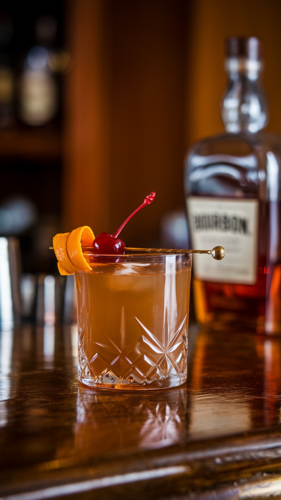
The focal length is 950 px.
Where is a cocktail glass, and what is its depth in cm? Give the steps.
Pixel: (133, 320)
Endpoints: (125, 388), (142, 253)
Size in the image = sqrt((142 - 125)**2 + (388 - 253)**2) = 136 px
Actual size ~ 8.7 cm
Depth = focal length * actual size / size in the image = 950 * 8.7 / 136 = 60.8 cm
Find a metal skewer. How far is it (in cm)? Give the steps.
Pixel: (213, 252)
Endpoints: (50, 246), (224, 252)
Size in the image = sqrt((224 - 50)**2 + (252 - 246)**2) = 174 px
Actual size ~ 11.4 cm
Depth = focal length * actual size / size in the image = 950 * 11.4 / 174 = 62.2 cm
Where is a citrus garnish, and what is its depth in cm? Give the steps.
Pixel: (72, 250)
Endpoints: (64, 275), (81, 226)
Size in the image = sqrt((81 - 64)**2 + (275 - 226)**2) = 52 px
Actual size ~ 3.4 cm
Depth = focal length * actual size / size in the image = 950 * 3.4 / 52 = 62.1 cm
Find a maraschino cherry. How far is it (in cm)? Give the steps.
Pixel: (113, 241)
Endpoints: (99, 253), (155, 193)
Size in the image = sqrt((155 - 99)**2 + (253 - 193)**2) = 82 px
Actual size ~ 5.3 cm
Depth = focal length * actual size / size in the image = 950 * 5.3 / 82 = 61.4 cm
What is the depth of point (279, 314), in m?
0.83
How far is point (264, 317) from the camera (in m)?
0.83
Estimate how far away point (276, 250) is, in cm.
82.7
